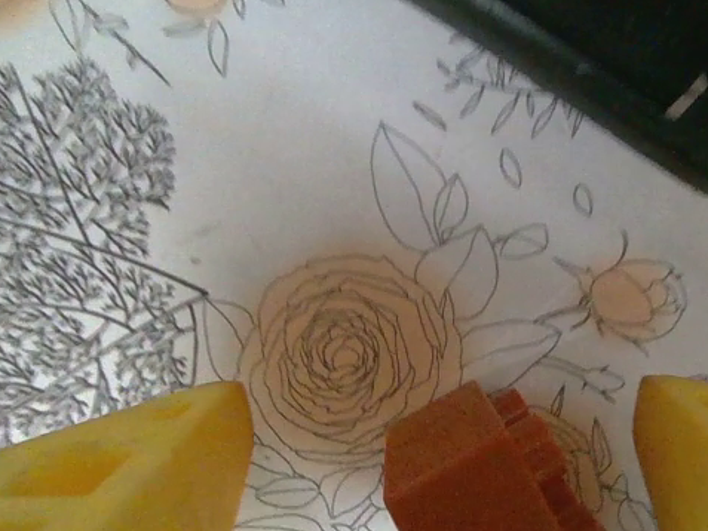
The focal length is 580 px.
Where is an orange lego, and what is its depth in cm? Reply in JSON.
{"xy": [477, 467], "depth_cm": 8.0}
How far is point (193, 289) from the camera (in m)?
0.11
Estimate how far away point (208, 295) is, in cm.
10.7
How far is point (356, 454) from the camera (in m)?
0.11
